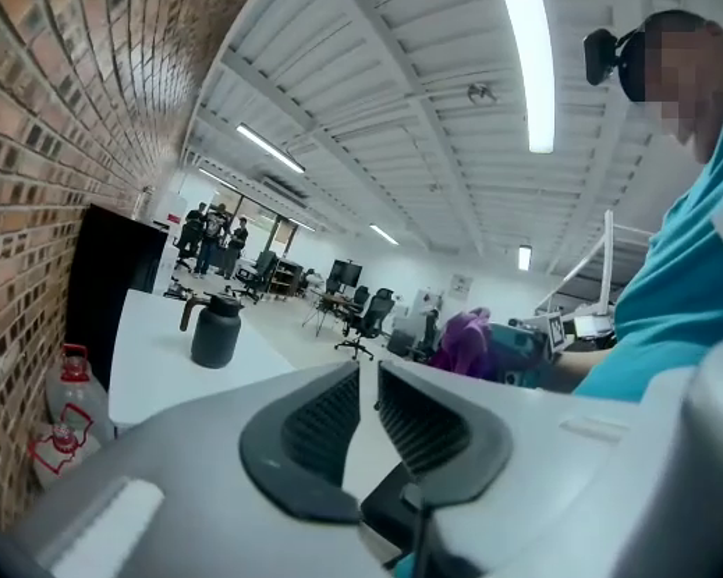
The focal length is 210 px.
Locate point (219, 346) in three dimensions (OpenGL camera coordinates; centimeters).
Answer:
(-42.4, -18.2, -56.3)

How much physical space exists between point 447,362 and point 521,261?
4.003 meters

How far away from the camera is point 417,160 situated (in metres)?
2.385

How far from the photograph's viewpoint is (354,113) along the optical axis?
6.027 ft

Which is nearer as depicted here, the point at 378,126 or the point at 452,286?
the point at 378,126

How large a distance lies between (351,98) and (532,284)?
192.89 inches

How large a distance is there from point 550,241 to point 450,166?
2534mm

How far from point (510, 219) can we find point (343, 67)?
316.4 cm

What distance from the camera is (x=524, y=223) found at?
2781 millimetres

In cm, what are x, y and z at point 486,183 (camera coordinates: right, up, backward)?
(165.2, 134.6, -228.5)

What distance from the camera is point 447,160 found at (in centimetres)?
195.7

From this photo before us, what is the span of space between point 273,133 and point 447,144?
103.44 inches

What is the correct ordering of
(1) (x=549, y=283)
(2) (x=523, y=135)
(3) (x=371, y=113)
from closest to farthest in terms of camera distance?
1. (2) (x=523, y=135)
2. (3) (x=371, y=113)
3. (1) (x=549, y=283)

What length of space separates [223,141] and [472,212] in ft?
16.249

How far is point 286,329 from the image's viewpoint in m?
3.505

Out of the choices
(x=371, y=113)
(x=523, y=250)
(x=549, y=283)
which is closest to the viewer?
(x=371, y=113)

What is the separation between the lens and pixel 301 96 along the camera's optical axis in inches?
69.72

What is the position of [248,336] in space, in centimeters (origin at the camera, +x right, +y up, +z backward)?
(-51.8, -22.8, -90.7)

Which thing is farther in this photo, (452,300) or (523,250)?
(452,300)

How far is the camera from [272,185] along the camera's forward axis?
171.04 inches

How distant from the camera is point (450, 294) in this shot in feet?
15.276

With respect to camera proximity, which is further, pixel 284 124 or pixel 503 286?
pixel 503 286

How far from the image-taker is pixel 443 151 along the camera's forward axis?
72.30 inches
